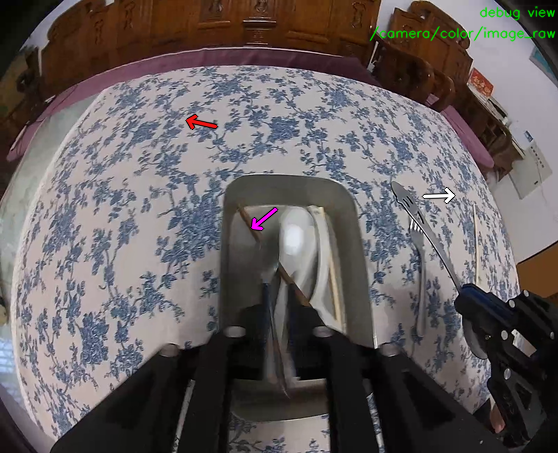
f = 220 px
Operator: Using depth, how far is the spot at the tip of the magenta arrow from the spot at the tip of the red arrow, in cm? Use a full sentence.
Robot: In the real scene, the spot at the tip of the magenta arrow and the spot at the tip of the red arrow are separated by 22.5 centimetres, point to point.
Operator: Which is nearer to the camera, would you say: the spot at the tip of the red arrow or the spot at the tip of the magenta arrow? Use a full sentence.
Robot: Comparing the spot at the tip of the red arrow with the spot at the tip of the magenta arrow, the nearer to the camera is the spot at the tip of the magenta arrow.
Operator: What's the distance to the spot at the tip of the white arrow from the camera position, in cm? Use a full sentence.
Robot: In this image, the depth of the spot at the tip of the white arrow is roughly 31.5 centimetres.
